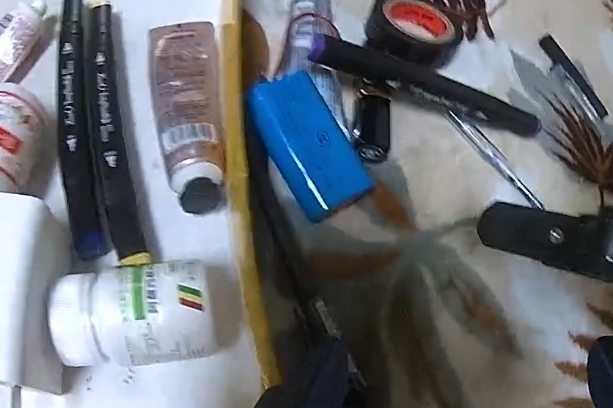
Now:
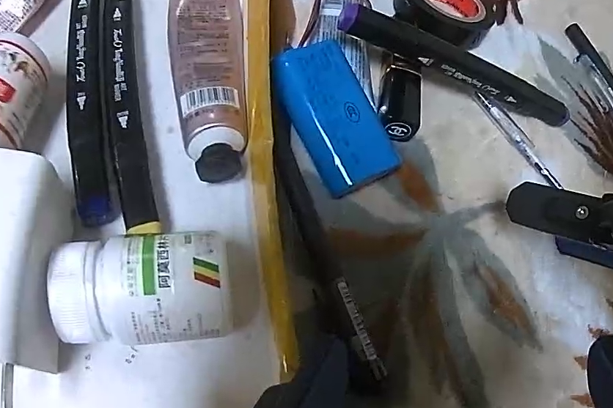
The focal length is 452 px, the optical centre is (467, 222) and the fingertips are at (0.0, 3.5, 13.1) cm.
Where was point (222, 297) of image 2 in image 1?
[206, 320]
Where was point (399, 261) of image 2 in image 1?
[376, 279]
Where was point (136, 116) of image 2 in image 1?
[122, 155]
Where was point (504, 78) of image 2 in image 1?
[474, 96]
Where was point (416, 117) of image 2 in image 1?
[387, 139]
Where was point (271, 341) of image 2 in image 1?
[255, 359]
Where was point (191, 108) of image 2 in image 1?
[172, 145]
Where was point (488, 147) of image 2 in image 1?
[460, 163]
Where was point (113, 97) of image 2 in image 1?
[100, 138]
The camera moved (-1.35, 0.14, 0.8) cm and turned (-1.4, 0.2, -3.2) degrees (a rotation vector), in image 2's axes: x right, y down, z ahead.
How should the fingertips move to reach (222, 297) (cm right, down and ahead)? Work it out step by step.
Match in image 1: (206, 320)
Lens distortion: too large to triangulate
Depth ≈ 11.2 cm
Right of the camera ≈ -6.9 cm
Down from the camera ≈ 2.1 cm
Offset = (right, down, depth) - fingertips = (-6.9, 2.1, 11.2) - (0.0, 3.5, 13.1) = (-6.9, -1.4, -1.9) cm
Between the fingers? no
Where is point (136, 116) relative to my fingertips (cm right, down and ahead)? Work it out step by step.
Match in image 1: (122, 155)
Lens distortion: too large to triangulate
Depth ≈ 12.8 cm
Right of the camera ≈ -12.0 cm
Down from the camera ≈ -3.9 cm
Offset = (right, down, depth) - fingertips = (-12.0, -3.9, 12.8) - (0.0, 3.5, 13.1) = (-12.0, -7.4, -0.3) cm
Between the fingers? no
